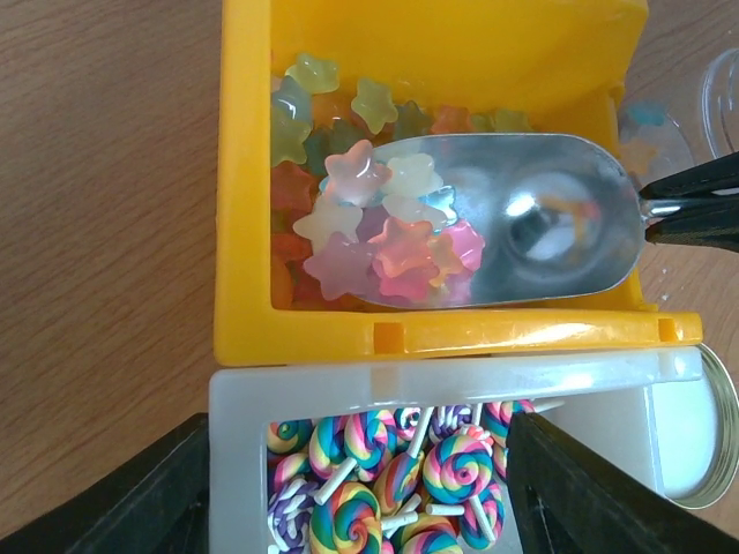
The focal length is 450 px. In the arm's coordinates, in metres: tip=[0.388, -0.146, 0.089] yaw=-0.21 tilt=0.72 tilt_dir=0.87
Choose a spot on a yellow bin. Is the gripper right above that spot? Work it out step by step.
Yellow bin: at (547, 58)
Going straight down, the gripper lands at: (294, 411)
Gap right in the picture ≈ 0.087 m
Gap up in the picture ≈ 0.133 m
Picture right, in the arm's axes = (cos(yaw), sin(yaw)) = (cos(-0.21), sin(-0.21)) = (0.978, -0.208)
Picture up, in the arm's axes = (-sin(yaw), cos(yaw)) = (0.208, 0.978)
Move = gap right · picture right + gap up · picture up = 0.087 · (0.978, -0.208) + 0.133 · (0.208, 0.978) = (0.113, 0.112) m
Target = tip + move = (0.388, -0.146) + (0.113, 0.112) = (0.501, -0.034) m
Distance to move = √(0.113² + 0.112²) = 0.159 m
Lined up (within 0.02 m)? 0.159 ≥ 0.02, so no
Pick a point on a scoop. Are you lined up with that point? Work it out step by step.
Scoop: at (560, 214)
Going straight down, the gripper lands at: (294, 411)
Gap right in the picture ≈ 0.084 m
Gap up in the picture ≈ 0.068 m
Picture right, in the arm's axes = (cos(yaw), sin(yaw)) = (cos(-0.21), sin(-0.21)) = (0.978, -0.208)
Picture up, in the arm's axes = (-sin(yaw), cos(yaw)) = (0.208, 0.978)
Move = gap right · picture right + gap up · picture up = 0.084 · (0.978, -0.208) + 0.068 · (0.208, 0.978) = (0.096, 0.049) m
Target = tip + move = (0.388, -0.146) + (0.096, 0.049) = (0.484, -0.097) m
Distance to move = √(0.096² + 0.049²) = 0.108 m
Lined up (within 0.02 m)? 0.108 ≥ 0.02, so no
